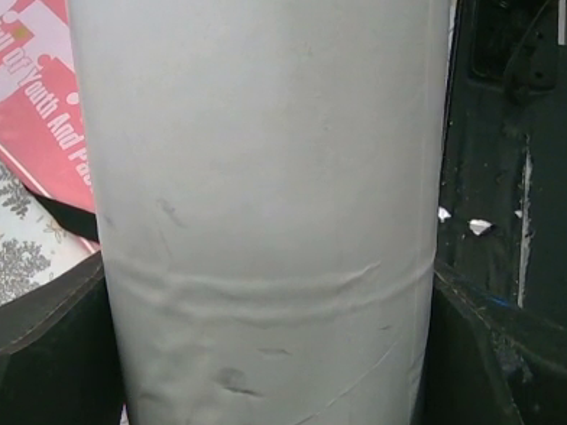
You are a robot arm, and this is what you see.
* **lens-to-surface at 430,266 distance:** 102 millimeters
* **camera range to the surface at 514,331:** 89 millimeters
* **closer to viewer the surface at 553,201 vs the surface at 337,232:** the surface at 337,232
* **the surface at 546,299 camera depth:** 397 millimeters
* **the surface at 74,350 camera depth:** 101 millimeters
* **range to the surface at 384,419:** 100 millimeters
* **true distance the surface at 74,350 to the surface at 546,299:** 370 millimeters
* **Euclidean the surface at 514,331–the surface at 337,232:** 33 millimeters
